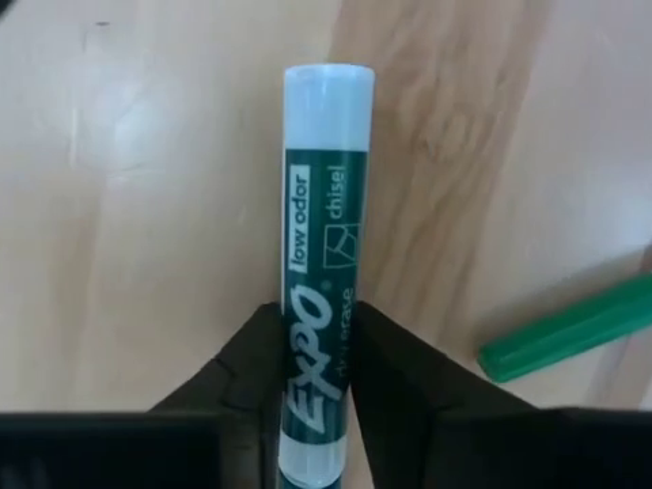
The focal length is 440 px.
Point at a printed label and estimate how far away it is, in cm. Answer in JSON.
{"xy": [323, 198], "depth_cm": 8.2}
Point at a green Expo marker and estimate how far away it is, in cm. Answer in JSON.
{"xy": [326, 88], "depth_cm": 7.8}
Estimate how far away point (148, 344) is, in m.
0.106
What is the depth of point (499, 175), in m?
0.097
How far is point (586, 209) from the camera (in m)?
0.099
